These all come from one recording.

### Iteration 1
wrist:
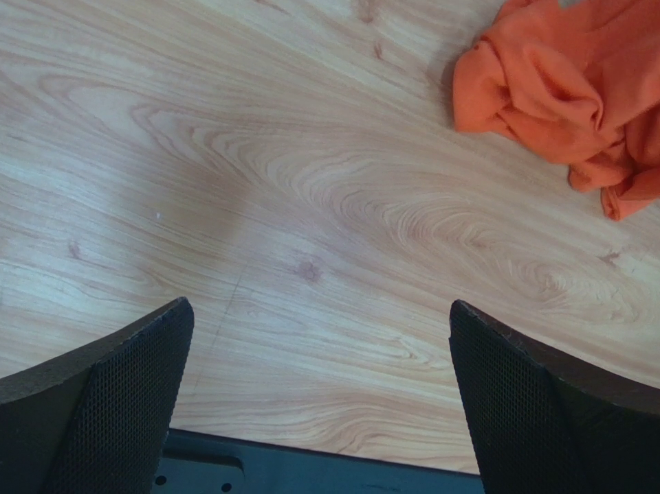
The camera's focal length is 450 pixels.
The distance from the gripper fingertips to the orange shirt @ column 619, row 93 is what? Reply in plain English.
Distance from the fingertips to the orange shirt @ column 619, row 93: 280 mm.

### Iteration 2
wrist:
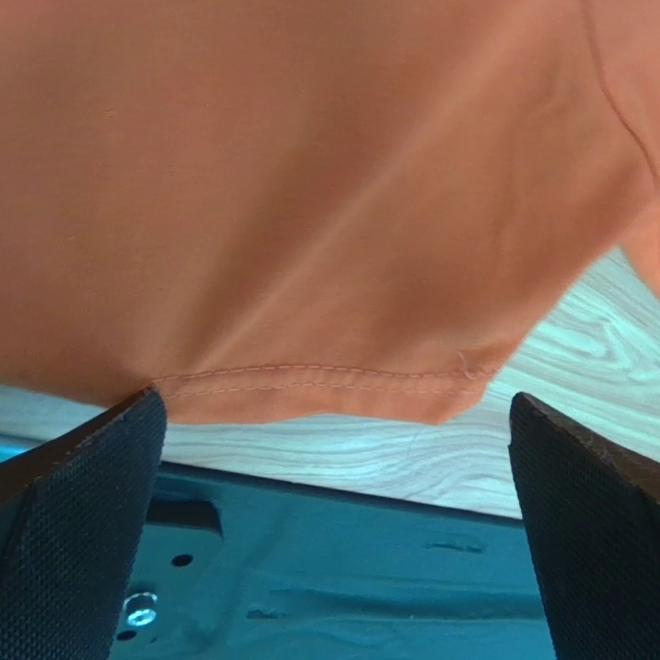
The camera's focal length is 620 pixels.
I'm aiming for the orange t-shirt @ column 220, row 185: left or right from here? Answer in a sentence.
To reach the orange t-shirt @ column 220, row 185, the hand has to go left.
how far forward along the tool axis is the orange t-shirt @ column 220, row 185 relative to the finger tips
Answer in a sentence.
For the fingertips to be even with the orange t-shirt @ column 220, row 185, the arm must advance 19 mm.
